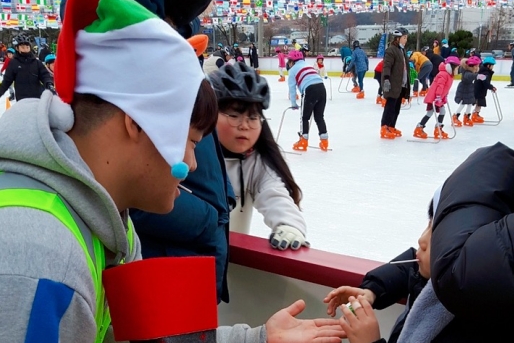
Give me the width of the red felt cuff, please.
0.17 metres

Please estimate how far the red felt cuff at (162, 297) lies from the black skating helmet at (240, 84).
1.24 metres

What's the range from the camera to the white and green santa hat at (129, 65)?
1.19 metres

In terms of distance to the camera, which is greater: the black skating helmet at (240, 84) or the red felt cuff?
The black skating helmet

